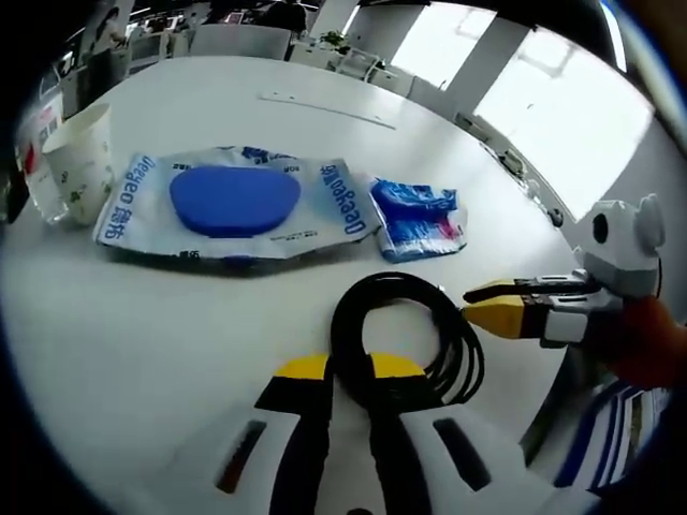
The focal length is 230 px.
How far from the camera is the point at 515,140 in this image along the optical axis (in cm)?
171.7

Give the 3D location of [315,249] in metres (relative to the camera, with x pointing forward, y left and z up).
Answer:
(0.146, 0.023, 0.004)

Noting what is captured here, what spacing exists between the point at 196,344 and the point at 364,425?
0.338 feet

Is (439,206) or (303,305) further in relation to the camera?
(439,206)

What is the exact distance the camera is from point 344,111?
379 millimetres

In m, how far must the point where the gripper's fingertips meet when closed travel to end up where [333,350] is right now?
0.009

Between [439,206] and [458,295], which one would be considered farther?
[439,206]

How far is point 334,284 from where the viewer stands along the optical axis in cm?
15.1

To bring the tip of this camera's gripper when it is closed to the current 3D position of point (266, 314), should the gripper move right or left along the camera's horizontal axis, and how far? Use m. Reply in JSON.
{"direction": "left", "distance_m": 0.046}

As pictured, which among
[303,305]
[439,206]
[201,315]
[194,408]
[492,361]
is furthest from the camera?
[439,206]

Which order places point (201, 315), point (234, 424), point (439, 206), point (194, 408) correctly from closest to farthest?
point (234, 424) < point (194, 408) < point (201, 315) < point (439, 206)

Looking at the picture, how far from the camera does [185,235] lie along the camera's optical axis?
11.7cm

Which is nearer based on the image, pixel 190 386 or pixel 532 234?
pixel 190 386

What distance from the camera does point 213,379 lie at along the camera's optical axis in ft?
0.289

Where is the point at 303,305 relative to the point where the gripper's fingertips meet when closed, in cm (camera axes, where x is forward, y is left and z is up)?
(1.0, 2.6, 2.0)

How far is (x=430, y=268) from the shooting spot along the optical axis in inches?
7.99

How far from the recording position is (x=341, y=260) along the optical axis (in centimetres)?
16.7

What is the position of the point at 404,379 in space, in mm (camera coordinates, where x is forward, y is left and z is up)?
(81, -22, -51)

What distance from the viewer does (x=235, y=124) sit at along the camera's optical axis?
0.732 feet

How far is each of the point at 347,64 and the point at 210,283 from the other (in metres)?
3.371

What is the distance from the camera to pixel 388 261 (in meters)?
0.186

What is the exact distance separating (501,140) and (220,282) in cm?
275.8

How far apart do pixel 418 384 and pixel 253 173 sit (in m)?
0.184

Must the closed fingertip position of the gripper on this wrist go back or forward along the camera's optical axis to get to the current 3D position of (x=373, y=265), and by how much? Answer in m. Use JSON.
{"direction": "forward", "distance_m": 0.052}

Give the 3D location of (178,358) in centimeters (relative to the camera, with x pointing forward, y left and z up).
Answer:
(8.5, 9.0, -5.4)

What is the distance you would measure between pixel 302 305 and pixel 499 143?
2719mm

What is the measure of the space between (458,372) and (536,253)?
0.455 meters
